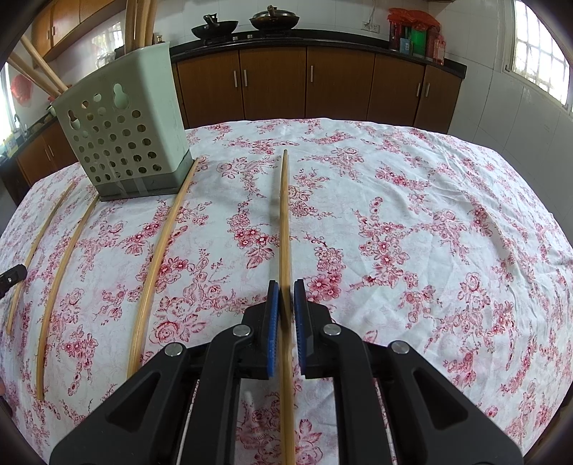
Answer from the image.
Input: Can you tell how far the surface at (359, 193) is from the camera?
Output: Around 0.195 meters
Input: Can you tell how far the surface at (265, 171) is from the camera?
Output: Around 0.217 meters
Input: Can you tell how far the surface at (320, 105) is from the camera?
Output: Around 1.200 meters
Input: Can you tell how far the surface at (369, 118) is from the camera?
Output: Around 1.260 meters
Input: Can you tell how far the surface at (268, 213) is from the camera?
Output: Around 0.177 meters
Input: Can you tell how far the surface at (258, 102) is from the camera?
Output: Around 1.162 meters
